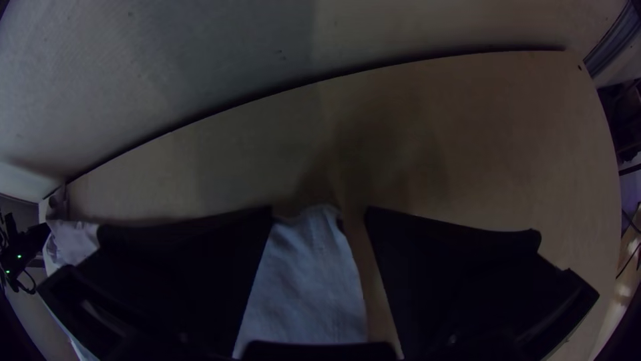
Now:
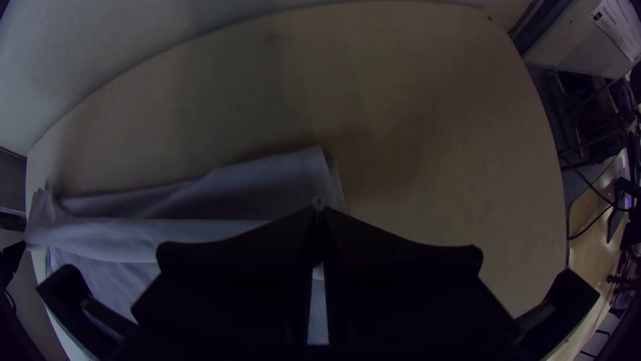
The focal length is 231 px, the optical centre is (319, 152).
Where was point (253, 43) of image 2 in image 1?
[255, 154]
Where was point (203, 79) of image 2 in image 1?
[189, 218]
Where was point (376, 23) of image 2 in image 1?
[471, 102]
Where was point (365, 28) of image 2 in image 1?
[457, 117]
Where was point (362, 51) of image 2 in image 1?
[456, 176]
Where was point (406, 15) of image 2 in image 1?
[508, 78]
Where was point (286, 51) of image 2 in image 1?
[318, 181]
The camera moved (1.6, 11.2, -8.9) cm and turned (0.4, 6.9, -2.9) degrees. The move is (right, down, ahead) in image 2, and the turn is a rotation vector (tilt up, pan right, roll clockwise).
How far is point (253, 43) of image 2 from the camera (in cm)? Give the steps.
In image 1: (255, 154)
Lens distortion: too large to triangulate
Depth by eye ≈ 21.0 cm
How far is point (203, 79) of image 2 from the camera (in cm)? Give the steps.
In image 1: (189, 218)
Lens distortion: too large to triangulate
Depth by eye ≈ 20.4 cm
